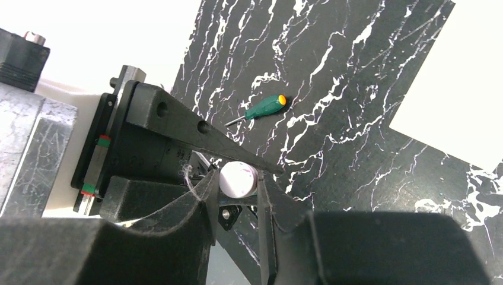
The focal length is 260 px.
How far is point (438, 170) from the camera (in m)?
0.30
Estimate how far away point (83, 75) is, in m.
0.56
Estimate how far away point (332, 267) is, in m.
0.03
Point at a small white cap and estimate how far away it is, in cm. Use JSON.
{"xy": [238, 173], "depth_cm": 13.9}
